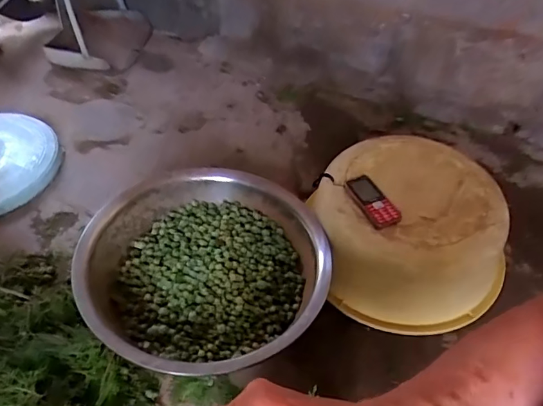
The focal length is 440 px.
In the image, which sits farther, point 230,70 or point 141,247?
point 230,70

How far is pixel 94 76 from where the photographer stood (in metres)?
1.476

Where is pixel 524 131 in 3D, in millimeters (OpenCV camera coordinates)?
(627, -178, 1100)

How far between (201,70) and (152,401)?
1.069 m

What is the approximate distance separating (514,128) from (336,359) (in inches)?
29.36

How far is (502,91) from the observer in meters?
1.065

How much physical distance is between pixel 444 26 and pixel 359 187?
0.452m

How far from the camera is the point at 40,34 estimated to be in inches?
62.36

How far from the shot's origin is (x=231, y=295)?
0.847 metres

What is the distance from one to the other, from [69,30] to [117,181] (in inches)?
23.35

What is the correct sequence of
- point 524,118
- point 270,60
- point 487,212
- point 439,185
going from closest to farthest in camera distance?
point 487,212
point 439,185
point 524,118
point 270,60

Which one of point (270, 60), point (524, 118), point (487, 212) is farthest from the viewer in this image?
point (270, 60)

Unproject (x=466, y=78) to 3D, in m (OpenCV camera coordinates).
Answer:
(0.480, -0.308, 1.095)

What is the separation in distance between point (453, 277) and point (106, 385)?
23.37 inches

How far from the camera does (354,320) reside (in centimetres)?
88.6

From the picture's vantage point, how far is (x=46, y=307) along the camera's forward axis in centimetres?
81.3

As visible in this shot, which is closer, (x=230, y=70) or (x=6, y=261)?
(x=6, y=261)

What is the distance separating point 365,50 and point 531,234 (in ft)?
2.029

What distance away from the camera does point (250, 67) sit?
141.9 centimetres

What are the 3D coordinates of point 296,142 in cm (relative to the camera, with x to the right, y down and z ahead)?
(7.1, -16.7, 123.6)

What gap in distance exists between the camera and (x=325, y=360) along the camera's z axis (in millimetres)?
837

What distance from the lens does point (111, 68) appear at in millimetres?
1499
